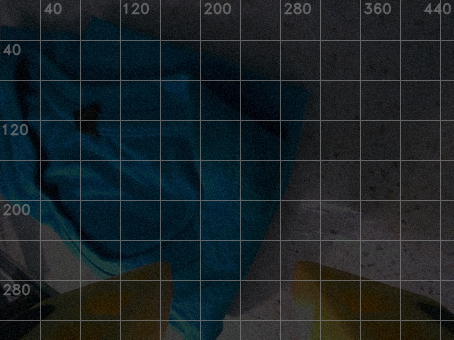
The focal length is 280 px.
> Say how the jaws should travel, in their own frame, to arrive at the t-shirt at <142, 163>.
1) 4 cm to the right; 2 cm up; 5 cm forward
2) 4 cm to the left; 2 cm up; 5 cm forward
2
